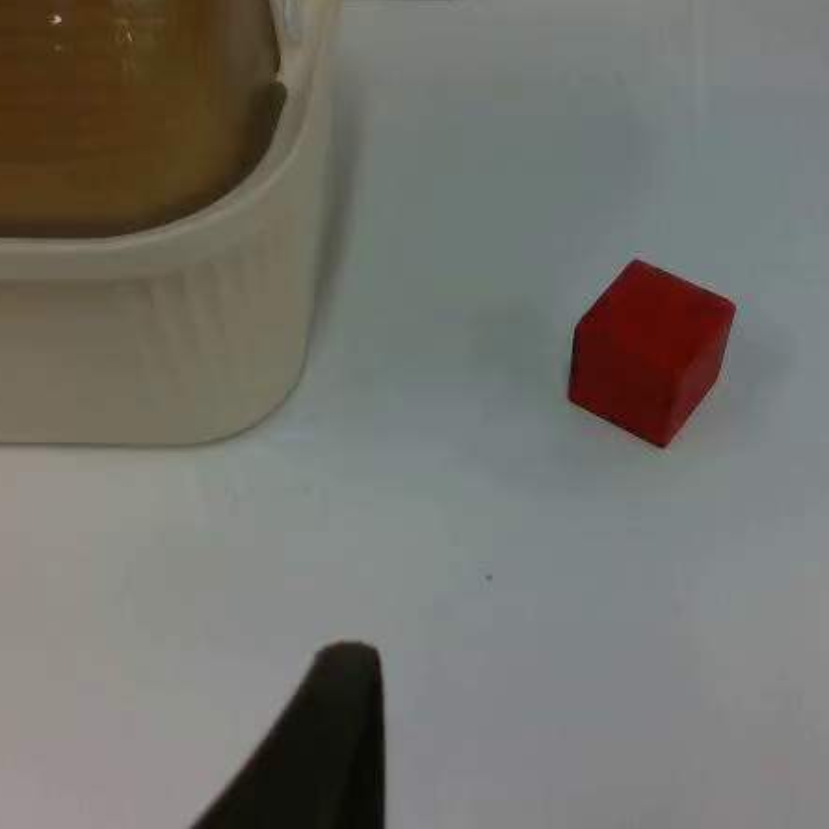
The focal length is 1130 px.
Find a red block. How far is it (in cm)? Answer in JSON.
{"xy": [651, 350], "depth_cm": 45.1}
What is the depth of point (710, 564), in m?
0.448
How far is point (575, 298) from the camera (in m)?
0.546
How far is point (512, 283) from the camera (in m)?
0.554
